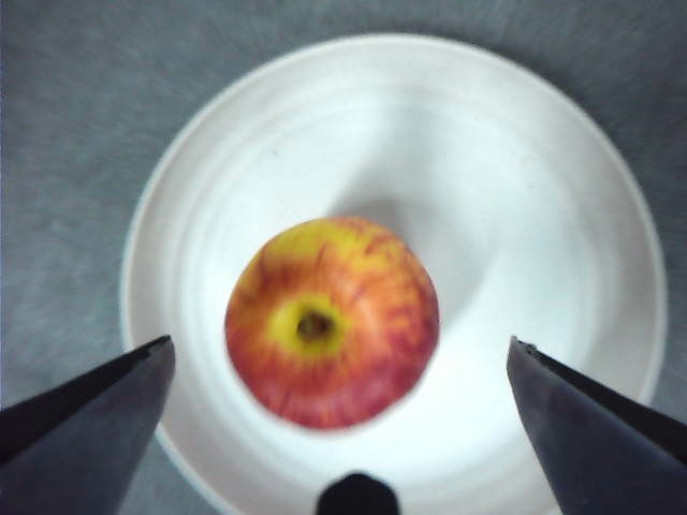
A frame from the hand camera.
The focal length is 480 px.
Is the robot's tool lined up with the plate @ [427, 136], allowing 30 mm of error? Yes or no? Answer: No
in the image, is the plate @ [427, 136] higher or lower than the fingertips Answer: Higher
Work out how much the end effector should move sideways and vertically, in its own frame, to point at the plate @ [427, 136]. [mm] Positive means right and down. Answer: (31, -46)
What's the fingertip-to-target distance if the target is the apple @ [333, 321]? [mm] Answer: 11
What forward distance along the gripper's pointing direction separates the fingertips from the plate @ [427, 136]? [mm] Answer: 88
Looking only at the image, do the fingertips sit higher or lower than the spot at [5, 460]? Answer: Higher
